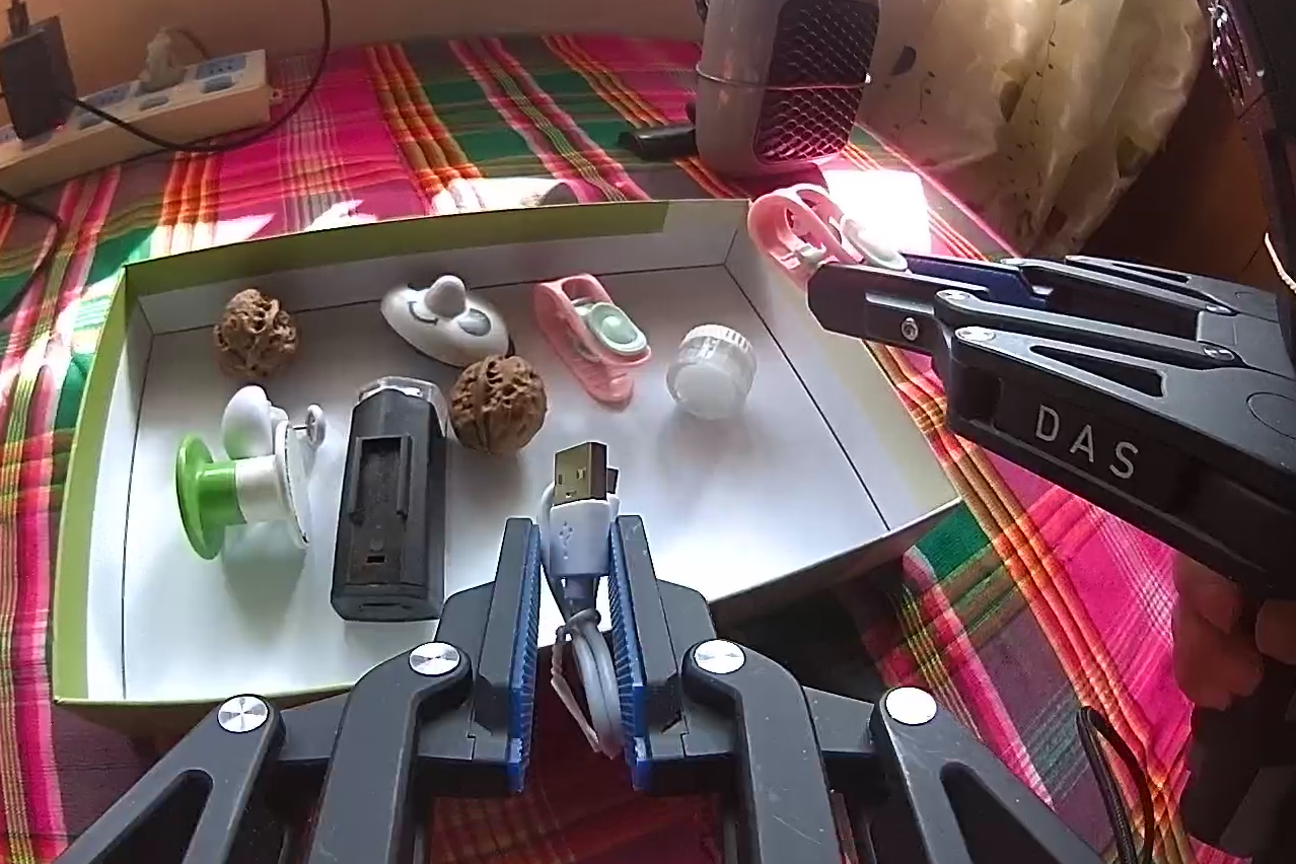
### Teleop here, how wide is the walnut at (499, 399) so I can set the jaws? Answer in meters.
0.027 meters

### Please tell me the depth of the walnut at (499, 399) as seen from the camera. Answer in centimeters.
17.3 centimeters

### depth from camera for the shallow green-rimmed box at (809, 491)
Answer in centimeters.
19.3 centimeters

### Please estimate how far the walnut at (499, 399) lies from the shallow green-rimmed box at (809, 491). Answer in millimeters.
105 millimeters

